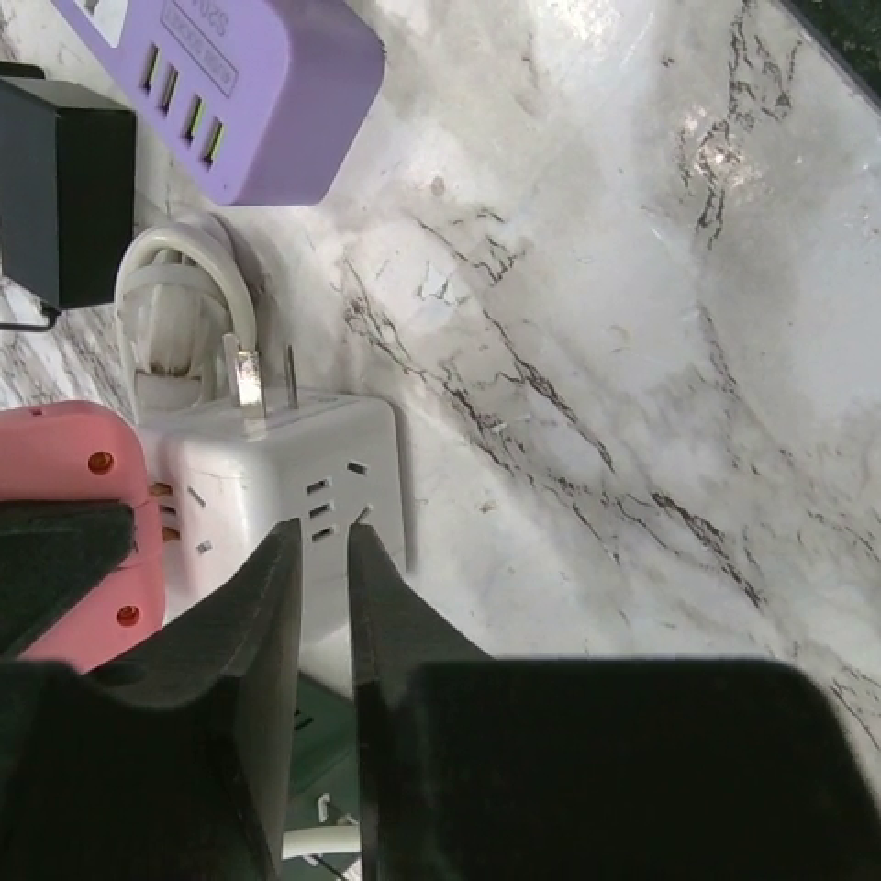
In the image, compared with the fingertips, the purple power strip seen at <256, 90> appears higher.
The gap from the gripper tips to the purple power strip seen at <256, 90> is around 4.1 inches.
